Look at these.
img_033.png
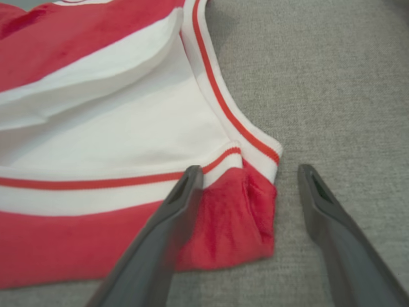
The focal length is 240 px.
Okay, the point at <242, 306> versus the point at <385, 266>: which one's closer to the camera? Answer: The point at <385, 266>.
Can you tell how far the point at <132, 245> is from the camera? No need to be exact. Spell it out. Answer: Seven centimetres.
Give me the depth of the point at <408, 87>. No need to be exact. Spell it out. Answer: Eleven centimetres.
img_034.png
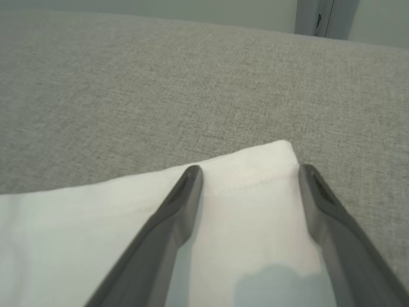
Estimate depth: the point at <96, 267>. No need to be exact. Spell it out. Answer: Ten centimetres.
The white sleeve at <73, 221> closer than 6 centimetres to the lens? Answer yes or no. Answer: No.
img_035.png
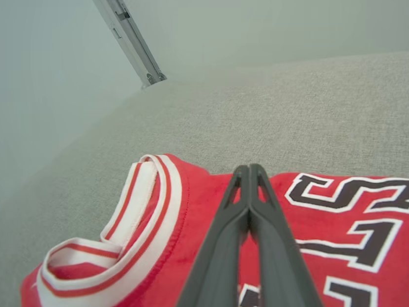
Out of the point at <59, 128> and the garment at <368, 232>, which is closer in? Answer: The garment at <368, 232>.
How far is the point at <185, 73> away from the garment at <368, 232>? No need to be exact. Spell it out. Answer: One hundred two centimetres.
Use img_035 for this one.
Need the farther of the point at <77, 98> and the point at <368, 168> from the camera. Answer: The point at <77, 98>.
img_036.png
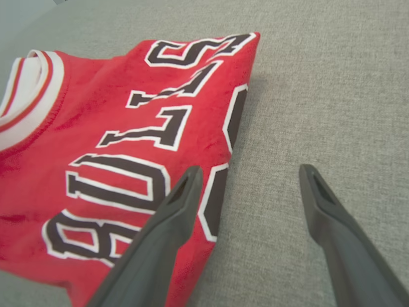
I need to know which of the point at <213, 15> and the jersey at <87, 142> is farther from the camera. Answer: The point at <213, 15>.
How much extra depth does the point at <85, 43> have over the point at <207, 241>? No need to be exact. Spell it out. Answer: Nineteen centimetres.
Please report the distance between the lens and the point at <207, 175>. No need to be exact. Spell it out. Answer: Twelve centimetres.
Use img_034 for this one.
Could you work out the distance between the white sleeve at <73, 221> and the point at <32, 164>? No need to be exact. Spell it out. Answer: Five centimetres.
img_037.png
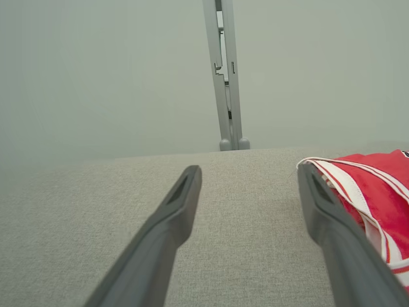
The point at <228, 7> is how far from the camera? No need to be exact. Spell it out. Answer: Sixty-nine centimetres.
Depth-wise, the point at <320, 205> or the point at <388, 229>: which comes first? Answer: The point at <320, 205>.
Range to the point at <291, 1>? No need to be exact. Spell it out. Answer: Sixty-five centimetres.
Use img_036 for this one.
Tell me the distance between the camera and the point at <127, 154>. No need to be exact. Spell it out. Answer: Thirteen centimetres.
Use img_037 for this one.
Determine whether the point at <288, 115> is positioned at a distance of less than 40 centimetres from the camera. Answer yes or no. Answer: No.
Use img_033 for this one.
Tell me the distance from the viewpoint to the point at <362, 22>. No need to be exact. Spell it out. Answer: Fifteen centimetres.
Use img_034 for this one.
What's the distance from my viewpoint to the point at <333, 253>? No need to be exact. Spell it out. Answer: Seven centimetres.
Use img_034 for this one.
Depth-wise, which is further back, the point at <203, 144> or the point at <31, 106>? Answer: The point at <31, 106>.
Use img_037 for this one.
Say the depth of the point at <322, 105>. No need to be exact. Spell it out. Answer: Seventy-six centimetres.
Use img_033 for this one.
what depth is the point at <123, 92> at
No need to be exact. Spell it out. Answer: Thirteen centimetres.
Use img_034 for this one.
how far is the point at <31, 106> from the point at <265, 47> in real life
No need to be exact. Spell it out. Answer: Fifteen centimetres.
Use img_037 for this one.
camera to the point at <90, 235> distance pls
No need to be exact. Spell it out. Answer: Thirty-three centimetres.
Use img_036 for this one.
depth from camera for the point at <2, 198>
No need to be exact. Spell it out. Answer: Fifteen centimetres.
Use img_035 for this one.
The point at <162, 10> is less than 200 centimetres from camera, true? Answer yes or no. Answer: Yes.
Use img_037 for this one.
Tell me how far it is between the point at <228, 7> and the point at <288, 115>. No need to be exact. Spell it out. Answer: Thirty-eight centimetres.
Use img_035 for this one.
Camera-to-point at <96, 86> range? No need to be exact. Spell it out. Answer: Eighty-eight centimetres.
